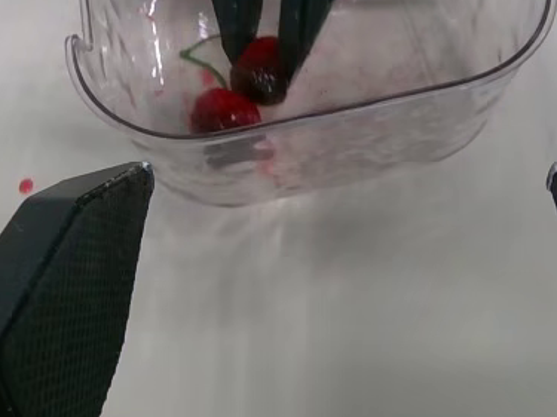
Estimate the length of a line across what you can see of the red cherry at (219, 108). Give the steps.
True size ≈ 2.6 cm
Edges: (191, 113), (253, 103)
Size in pixels = √((253 - 191)² + (113 - 103)²) = 63 px
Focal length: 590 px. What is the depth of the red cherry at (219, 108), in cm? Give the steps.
Depth = focal length × true size / size in pixels = 590 × 2.6 / 63 = 24.3 cm
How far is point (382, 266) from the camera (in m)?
0.210
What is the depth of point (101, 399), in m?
0.077
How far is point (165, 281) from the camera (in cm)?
21.1
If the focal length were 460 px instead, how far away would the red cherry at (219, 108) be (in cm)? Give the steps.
Depth = focal length × true size / size in pixels = 460 × 2.6 / 63 = 19.0 cm
